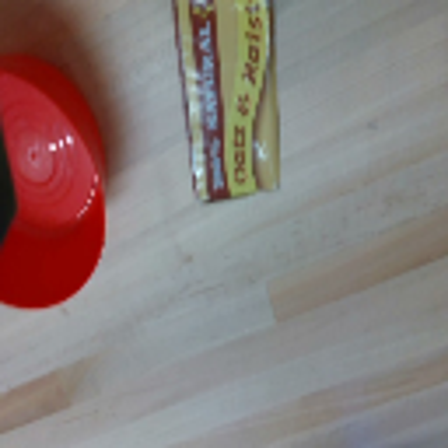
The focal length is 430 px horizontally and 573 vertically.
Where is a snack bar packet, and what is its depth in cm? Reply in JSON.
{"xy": [232, 99], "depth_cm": 16.8}
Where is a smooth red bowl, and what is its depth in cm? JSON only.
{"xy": [43, 187], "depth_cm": 31.0}
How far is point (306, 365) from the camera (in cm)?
38.8
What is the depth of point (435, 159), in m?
0.305
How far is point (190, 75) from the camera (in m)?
0.164
